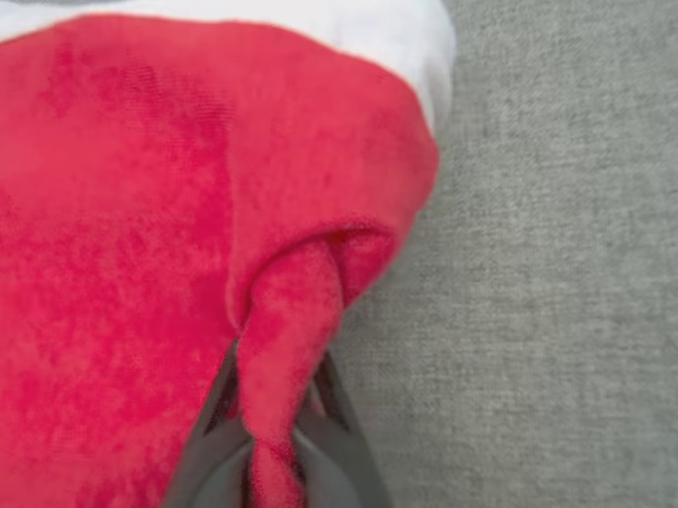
Question: I'd like the distance from the camera to the spot at pixel (514, 399). (Unit: cm) Reply in plain English.
Answer: Somewhere near 10.4 centimetres.

Question: camera to the spot at pixel (497, 463) longer than camera to the spot at pixel (552, 145)?
Answer: no

Question: Which is nearer to the camera, would you say: the spot at pixel (674, 293) or the spot at pixel (562, 7)? Reply in plain English.
Answer: The spot at pixel (674, 293) is nearer the lens.

Question: How far back from the lens is the spot at pixel (16, 57) (cm)? Reply in plain English.
Answer: 12.3 centimetres, roughly.

